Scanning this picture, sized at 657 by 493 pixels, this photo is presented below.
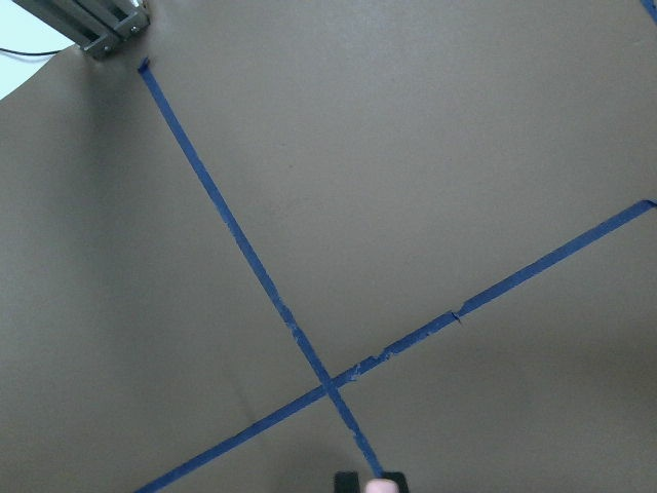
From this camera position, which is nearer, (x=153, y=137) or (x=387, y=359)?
(x=387, y=359)

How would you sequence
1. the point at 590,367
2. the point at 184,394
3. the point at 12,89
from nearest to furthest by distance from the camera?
the point at 590,367, the point at 184,394, the point at 12,89

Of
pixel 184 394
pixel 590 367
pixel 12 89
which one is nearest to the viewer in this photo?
pixel 590 367

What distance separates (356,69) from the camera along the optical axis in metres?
0.42

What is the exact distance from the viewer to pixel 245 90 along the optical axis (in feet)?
1.43

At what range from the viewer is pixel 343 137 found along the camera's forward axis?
422mm

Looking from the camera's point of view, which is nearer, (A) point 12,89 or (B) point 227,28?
(B) point 227,28

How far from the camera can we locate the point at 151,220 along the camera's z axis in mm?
446

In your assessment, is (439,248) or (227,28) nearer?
(439,248)

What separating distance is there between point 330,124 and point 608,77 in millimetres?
235

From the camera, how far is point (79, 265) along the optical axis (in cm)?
45.5

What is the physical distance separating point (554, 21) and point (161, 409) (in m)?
0.49

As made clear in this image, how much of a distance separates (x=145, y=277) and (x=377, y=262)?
0.22m

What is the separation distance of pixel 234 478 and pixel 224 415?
5.7 centimetres

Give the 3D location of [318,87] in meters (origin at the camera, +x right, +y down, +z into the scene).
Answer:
(-0.010, -0.141, 0.426)

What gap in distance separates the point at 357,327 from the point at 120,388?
233 millimetres

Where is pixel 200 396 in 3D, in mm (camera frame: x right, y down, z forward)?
(-119, 140, 436)

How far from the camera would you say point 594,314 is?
1.281ft

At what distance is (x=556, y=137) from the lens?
1.303 ft

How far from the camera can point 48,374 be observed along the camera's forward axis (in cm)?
45.8

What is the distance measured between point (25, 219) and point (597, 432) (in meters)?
0.55

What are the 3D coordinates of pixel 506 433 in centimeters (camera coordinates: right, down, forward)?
(14.8, 15.9, 39.8)

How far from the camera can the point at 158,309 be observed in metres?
0.44
